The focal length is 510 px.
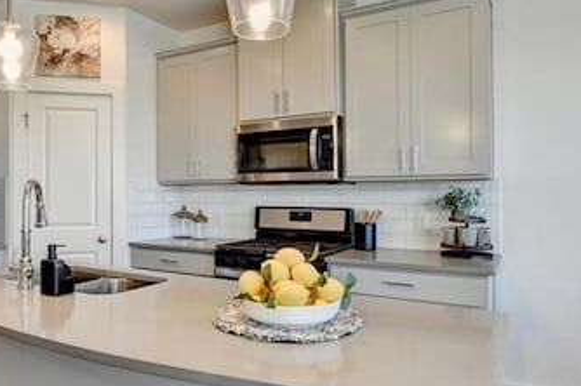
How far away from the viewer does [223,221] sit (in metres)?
4.04

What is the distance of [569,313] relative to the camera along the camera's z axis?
3.06m

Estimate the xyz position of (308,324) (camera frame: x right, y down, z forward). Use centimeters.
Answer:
(4, 34, 136)

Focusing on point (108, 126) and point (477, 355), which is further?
point (108, 126)

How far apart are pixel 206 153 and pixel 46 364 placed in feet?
7.81

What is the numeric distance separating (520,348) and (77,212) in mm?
2966

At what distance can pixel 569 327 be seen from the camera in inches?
120

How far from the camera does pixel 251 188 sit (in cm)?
394

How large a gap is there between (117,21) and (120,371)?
2994 mm

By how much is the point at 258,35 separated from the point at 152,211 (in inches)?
104

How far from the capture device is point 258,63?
3414 millimetres

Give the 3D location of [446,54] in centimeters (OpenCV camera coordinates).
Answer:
(86, -79, 300)

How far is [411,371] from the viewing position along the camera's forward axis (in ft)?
3.71

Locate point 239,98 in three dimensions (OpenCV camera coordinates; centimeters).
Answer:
(-37, -66, 350)

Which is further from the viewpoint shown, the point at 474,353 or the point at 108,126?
the point at 108,126

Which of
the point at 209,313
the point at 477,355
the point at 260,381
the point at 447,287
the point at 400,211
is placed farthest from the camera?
the point at 400,211

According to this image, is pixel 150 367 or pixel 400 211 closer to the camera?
pixel 150 367

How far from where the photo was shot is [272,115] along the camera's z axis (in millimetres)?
3379

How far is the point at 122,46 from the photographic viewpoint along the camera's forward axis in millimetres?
3663

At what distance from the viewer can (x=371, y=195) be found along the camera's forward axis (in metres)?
3.50

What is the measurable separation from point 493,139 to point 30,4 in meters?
3.19

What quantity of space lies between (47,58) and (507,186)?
124 inches

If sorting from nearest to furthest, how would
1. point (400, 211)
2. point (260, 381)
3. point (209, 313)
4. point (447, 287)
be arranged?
point (260, 381), point (209, 313), point (447, 287), point (400, 211)
